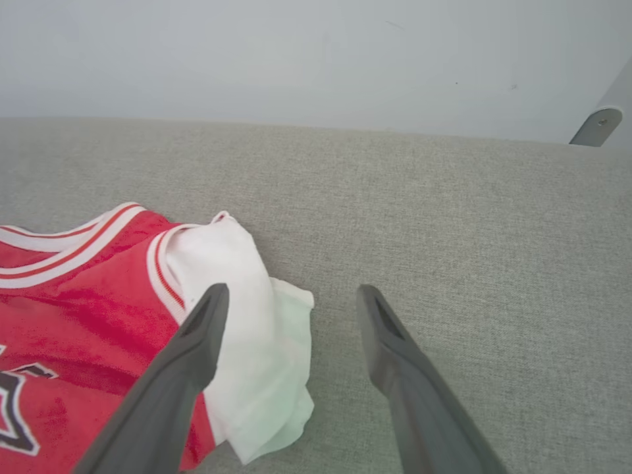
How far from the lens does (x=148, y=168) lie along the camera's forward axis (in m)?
0.28

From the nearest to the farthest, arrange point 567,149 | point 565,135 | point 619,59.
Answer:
point 567,149 → point 619,59 → point 565,135

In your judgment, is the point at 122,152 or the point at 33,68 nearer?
the point at 122,152

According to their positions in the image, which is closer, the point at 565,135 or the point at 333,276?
the point at 333,276

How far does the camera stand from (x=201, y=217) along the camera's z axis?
0.24 meters

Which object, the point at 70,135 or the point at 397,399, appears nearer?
the point at 397,399

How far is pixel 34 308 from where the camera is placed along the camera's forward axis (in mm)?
183

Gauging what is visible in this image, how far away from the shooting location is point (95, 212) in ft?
0.81

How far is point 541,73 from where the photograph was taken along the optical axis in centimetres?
37.4

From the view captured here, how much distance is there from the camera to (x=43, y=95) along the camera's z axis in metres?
0.48

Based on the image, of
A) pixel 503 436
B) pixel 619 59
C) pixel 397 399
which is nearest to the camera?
pixel 397 399

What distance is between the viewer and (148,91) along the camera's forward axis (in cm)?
45.3

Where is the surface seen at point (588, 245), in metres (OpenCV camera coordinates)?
(0.180, 0.006, 0.227)

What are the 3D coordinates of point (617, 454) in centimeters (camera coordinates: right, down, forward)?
(14.7, 10.6, 16.2)

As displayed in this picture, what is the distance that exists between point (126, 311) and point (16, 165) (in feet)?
0.80

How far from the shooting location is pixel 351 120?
1.499 feet

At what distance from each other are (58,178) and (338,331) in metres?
0.28

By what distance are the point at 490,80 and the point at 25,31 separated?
0.60 meters

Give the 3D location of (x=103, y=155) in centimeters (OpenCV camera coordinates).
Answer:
(-20.2, -7.8, 29.3)

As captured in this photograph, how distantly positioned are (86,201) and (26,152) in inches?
5.09

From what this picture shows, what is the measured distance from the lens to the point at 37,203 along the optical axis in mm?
258

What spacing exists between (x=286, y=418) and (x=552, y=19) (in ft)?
1.40

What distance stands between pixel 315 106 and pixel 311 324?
339mm
